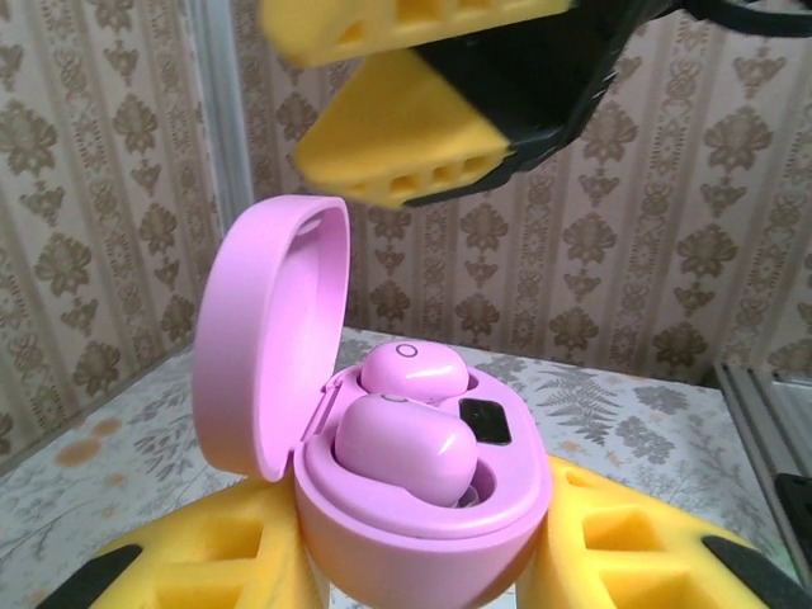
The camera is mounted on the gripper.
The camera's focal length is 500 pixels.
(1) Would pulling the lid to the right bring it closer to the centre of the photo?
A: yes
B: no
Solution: A
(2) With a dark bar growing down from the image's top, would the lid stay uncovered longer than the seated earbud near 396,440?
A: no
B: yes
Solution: A
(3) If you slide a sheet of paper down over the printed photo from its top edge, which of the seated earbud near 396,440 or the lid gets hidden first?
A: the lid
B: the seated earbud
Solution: A
